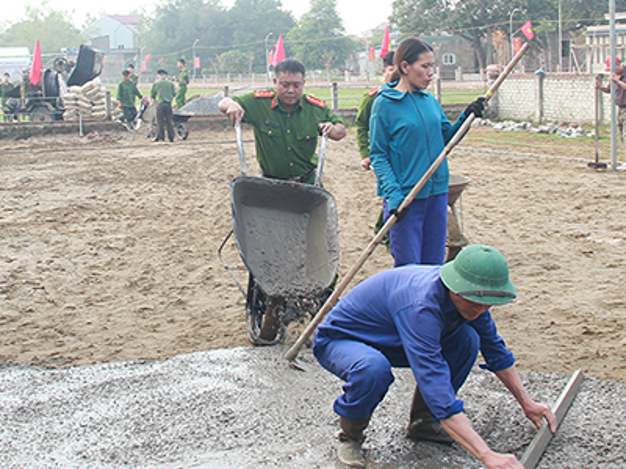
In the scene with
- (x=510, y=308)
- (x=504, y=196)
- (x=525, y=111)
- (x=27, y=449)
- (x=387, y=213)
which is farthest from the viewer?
(x=525, y=111)

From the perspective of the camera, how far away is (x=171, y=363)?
5232mm

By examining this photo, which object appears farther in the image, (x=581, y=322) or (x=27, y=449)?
(x=581, y=322)

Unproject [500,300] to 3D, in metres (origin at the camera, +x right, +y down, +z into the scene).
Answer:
(0.65, 0.23, 3.32)

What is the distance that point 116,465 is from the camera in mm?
3924

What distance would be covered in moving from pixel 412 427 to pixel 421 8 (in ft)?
187

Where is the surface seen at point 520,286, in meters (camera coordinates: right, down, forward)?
(1.52, 0.38, 6.99)

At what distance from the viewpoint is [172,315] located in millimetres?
6407

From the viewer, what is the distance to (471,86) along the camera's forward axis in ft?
135

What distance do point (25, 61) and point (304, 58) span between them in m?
25.8

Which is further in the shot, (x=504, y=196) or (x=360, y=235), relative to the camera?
(x=504, y=196)

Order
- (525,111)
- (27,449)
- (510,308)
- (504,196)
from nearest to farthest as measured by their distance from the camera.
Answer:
(27,449) → (510,308) → (504,196) → (525,111)

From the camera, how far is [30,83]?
2577cm

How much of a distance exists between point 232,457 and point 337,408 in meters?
0.49

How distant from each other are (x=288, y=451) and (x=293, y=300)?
4.51ft

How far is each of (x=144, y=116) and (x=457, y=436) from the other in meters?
23.2

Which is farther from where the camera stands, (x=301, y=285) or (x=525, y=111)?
(x=525, y=111)

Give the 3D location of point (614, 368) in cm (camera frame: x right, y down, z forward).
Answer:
(158, 70, 508)

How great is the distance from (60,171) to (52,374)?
1136 cm

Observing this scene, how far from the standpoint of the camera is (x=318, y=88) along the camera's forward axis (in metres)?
40.6

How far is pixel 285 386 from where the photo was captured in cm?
483

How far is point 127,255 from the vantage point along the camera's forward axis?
27.9 feet

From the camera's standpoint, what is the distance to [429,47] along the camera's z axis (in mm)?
4892
